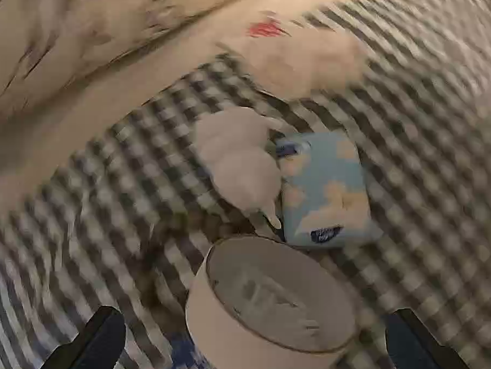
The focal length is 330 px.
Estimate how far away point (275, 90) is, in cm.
20.3
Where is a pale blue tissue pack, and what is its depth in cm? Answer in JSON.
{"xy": [325, 204], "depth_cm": 16.7}
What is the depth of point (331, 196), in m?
0.168
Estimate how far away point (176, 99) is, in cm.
22.2
